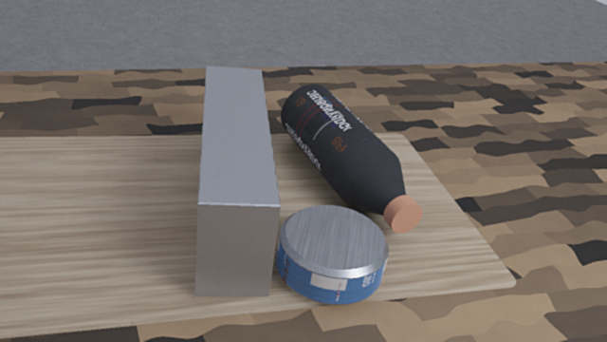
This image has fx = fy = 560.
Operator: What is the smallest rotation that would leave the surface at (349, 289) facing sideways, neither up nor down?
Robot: 0°
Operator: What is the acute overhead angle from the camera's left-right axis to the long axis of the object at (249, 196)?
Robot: 83°
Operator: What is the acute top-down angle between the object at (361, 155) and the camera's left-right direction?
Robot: 65°
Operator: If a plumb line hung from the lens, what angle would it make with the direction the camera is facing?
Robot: 58°
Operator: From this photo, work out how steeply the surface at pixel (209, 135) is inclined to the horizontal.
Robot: 0°
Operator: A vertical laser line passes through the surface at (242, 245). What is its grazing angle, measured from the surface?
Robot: 0°
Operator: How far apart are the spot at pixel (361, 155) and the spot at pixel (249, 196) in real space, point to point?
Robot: 147 millimetres
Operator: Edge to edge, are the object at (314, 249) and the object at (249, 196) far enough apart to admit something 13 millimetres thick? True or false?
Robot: false
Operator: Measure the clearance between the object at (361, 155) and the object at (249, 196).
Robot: 28 millimetres
